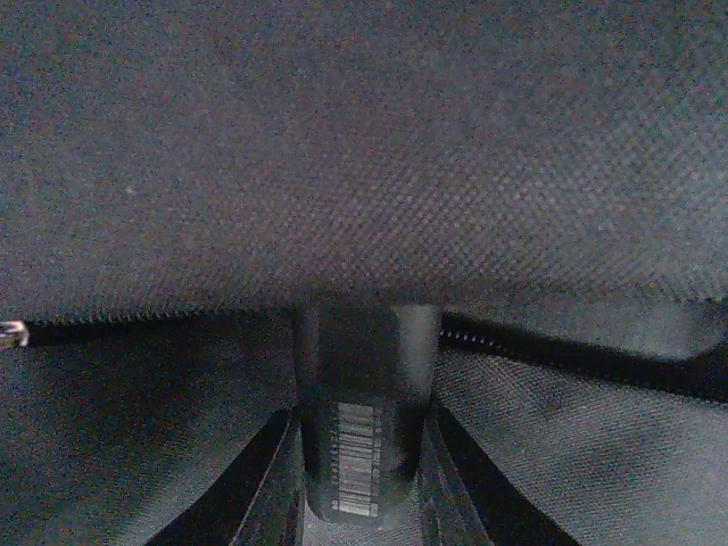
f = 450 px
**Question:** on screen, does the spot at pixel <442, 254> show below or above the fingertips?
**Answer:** above

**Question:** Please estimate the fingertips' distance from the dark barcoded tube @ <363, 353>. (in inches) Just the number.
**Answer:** 1.2

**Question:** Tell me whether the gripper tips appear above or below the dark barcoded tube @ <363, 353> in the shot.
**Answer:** below

